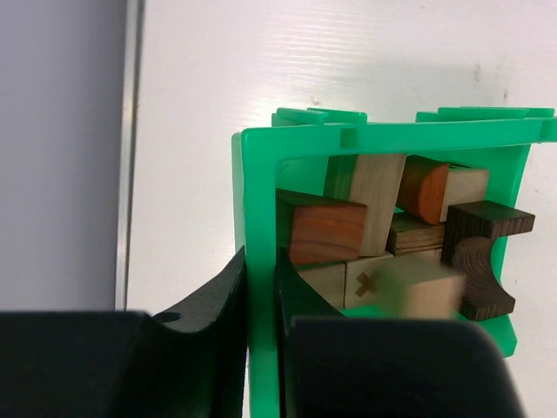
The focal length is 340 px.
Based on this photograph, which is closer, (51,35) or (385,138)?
(385,138)

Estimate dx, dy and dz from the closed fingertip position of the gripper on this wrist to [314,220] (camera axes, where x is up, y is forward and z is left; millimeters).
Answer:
(13, 13, -24)

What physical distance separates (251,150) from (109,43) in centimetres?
28.6

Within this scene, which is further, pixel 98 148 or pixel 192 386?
pixel 98 148

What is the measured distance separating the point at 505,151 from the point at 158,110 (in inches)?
10.52

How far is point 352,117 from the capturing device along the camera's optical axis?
0.468 feet

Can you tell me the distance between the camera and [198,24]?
0.288m

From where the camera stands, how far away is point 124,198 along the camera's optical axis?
32.7 cm

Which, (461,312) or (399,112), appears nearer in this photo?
(461,312)

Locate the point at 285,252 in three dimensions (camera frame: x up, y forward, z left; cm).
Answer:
(-1.6, 13.6, -0.3)

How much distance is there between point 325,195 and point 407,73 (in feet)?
0.484

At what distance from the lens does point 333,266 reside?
0.170 m

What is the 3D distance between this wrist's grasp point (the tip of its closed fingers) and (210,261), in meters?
0.178

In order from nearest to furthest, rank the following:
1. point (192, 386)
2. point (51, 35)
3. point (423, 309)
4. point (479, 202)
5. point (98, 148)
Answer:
point (192, 386) < point (423, 309) < point (479, 202) < point (51, 35) < point (98, 148)

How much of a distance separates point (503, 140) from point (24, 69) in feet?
0.990

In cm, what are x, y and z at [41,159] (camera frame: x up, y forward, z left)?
(4.0, 26.5, 18.6)

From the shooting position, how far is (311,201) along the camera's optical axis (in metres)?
0.169

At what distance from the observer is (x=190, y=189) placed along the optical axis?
0.310 m

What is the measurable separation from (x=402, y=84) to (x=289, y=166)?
5.62 inches

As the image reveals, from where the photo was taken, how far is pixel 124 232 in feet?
1.084

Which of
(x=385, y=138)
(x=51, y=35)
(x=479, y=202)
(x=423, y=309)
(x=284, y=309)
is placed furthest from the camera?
(x=51, y=35)

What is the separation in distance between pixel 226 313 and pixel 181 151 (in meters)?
0.250

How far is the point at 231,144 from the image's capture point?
0.913ft

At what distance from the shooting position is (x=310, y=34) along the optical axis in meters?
0.274

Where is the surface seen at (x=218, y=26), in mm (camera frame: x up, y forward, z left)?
(156, 285, 50)

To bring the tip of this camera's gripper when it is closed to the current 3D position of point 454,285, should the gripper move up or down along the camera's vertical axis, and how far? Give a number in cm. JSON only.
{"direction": "down", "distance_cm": 2.0}

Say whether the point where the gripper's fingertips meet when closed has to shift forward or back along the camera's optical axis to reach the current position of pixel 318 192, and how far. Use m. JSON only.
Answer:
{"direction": "forward", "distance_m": 0.048}
